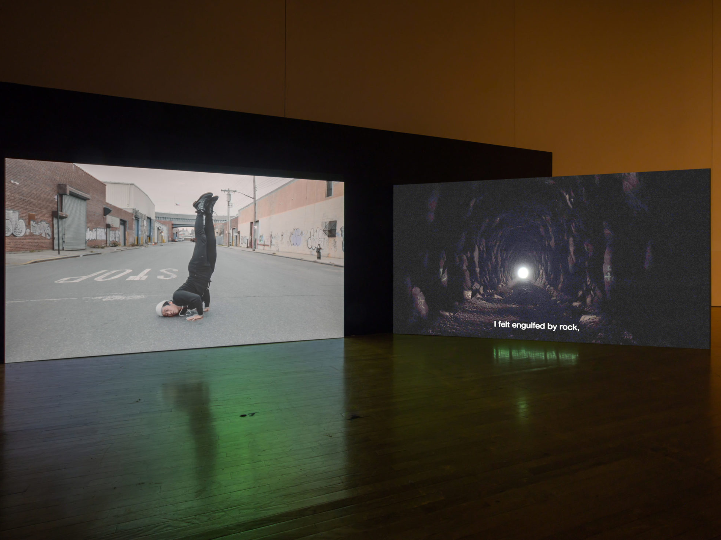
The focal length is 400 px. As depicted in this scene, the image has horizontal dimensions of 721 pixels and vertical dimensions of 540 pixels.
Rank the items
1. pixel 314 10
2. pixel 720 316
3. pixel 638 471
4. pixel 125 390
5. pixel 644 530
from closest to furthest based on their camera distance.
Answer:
1. pixel 644 530
2. pixel 638 471
3. pixel 125 390
4. pixel 314 10
5. pixel 720 316

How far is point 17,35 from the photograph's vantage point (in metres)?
4.15

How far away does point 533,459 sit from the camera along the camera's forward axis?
2249 mm

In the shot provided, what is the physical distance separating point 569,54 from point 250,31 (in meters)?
5.30

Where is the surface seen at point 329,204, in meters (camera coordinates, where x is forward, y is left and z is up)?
(8.19, 0.63, 1.33)

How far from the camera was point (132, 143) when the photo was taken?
4.40 meters

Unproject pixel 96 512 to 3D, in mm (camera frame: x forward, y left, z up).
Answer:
(1799, 1178, -1083)

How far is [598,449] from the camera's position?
2.36 metres

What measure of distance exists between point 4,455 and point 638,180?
6.32m

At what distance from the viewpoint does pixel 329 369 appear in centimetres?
404

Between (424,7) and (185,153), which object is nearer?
(185,153)

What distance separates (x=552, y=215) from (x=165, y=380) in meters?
4.82

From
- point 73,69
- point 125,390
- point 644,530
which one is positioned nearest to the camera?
point 644,530

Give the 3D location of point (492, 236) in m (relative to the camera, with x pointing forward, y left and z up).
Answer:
(5.39, -1.77, 0.44)

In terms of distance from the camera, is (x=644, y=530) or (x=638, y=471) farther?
(x=638, y=471)

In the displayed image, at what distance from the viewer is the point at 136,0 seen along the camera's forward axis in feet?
14.9

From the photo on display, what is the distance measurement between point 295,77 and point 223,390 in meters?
4.00

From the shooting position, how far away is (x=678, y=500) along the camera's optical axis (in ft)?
6.10

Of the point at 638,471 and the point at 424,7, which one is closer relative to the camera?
the point at 638,471

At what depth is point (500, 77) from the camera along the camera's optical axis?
21.2 ft

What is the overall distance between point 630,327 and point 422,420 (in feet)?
11.8

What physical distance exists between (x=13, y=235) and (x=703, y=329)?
7.88 metres

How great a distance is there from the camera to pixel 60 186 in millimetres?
4850
